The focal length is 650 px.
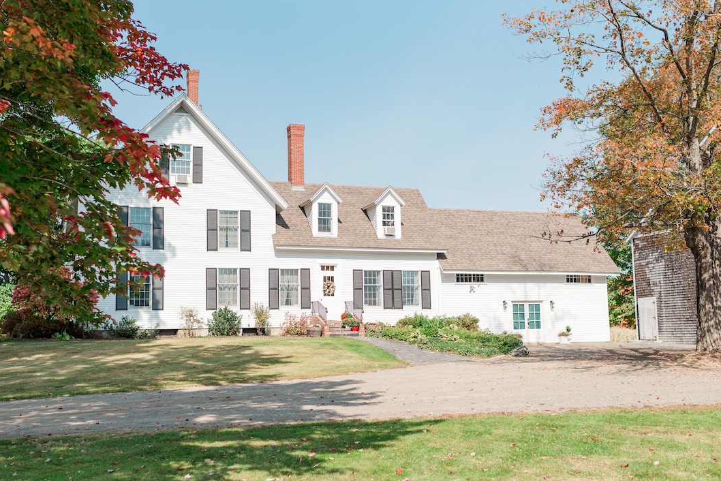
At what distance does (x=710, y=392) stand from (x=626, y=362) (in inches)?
267

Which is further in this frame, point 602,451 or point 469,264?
point 469,264

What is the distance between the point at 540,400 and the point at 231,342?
1483 cm

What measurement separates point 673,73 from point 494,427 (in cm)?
1520

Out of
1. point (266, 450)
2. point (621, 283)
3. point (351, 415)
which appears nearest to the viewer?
point (266, 450)

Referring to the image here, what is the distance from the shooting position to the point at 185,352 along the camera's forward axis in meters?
22.0

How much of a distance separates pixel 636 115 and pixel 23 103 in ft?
56.6

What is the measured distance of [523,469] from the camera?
7.29 metres

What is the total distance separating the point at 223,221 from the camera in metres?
28.8

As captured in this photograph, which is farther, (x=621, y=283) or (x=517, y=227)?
(x=621, y=283)

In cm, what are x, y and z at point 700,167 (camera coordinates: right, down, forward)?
(987, -212, 1895)

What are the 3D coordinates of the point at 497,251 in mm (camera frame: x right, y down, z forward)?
(7006, 538, 33396)

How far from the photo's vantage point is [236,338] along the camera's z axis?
86.7 feet

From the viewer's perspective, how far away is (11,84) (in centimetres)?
735

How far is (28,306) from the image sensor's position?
81.6ft

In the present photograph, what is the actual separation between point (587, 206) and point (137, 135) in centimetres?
1591

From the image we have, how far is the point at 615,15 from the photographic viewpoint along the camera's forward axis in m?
18.3

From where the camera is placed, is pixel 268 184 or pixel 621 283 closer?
pixel 268 184

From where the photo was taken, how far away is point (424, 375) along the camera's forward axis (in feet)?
57.2

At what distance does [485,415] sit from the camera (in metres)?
10.7

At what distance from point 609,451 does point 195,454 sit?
510 centimetres

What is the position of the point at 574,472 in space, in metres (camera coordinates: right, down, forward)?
(2.32, 2.52, 7.13)

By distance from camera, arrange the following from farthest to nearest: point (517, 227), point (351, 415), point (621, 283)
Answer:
1. point (621, 283)
2. point (517, 227)
3. point (351, 415)
